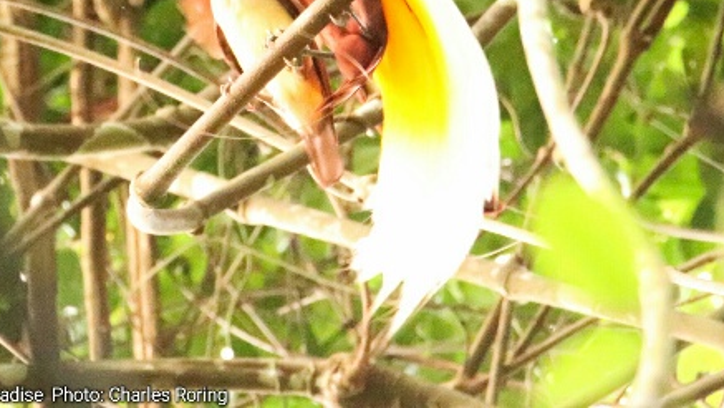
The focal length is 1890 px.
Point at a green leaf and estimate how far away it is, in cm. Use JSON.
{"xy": [587, 244], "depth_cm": 95.5}
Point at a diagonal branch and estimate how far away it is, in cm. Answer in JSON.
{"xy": [552, 85], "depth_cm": 105.7}
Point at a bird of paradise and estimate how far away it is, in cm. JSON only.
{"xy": [405, 78], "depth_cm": 149.3}
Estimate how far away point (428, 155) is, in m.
1.480
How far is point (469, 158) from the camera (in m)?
1.455
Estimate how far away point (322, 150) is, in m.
1.545
